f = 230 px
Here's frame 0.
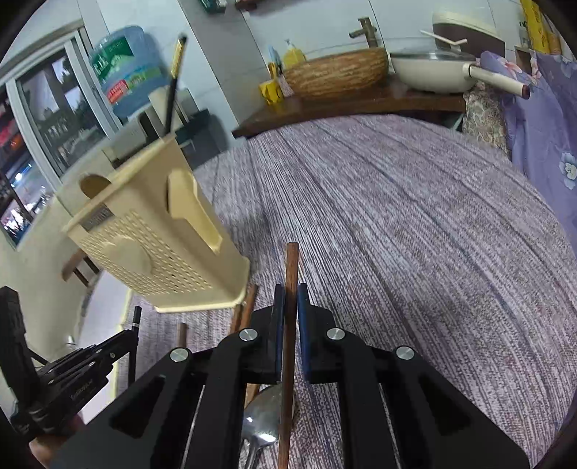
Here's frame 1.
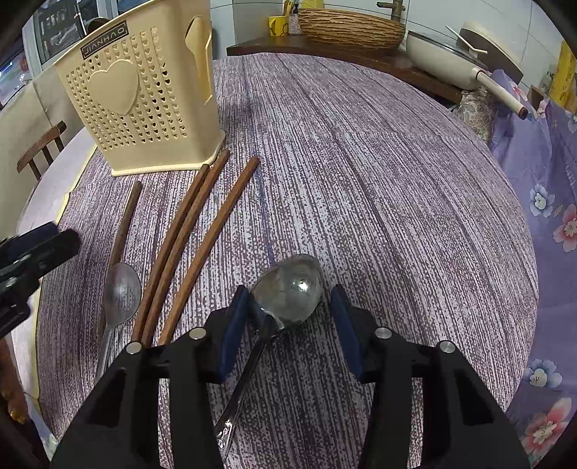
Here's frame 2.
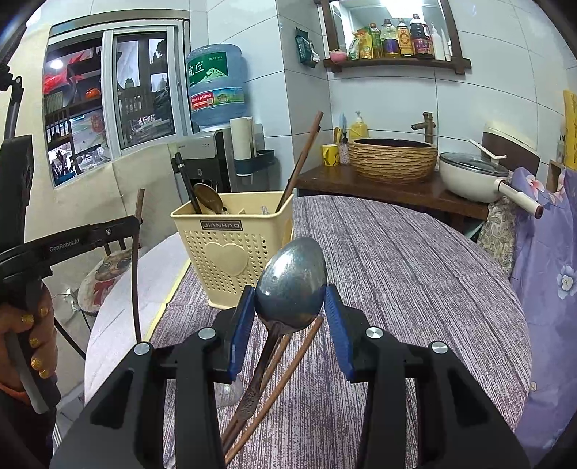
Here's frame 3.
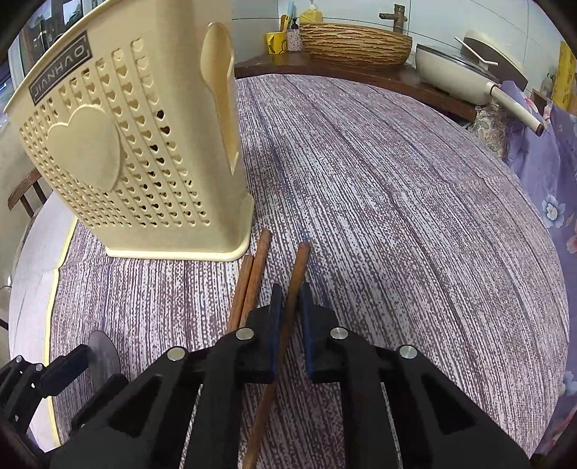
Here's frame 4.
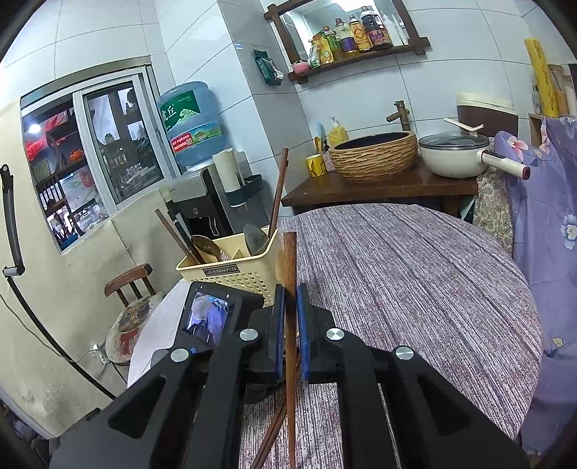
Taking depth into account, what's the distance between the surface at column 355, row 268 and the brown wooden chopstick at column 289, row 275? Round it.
approximately 31 cm
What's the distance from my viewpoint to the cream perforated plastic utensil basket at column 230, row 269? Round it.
approximately 26 cm
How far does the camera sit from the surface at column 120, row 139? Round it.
approximately 85 cm
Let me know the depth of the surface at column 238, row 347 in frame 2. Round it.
approximately 8 cm
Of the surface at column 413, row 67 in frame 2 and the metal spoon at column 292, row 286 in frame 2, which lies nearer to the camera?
the metal spoon at column 292, row 286 in frame 2
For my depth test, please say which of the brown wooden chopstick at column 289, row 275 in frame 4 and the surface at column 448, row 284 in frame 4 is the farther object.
the surface at column 448, row 284 in frame 4
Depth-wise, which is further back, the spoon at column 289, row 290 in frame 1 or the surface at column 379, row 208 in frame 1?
the surface at column 379, row 208 in frame 1
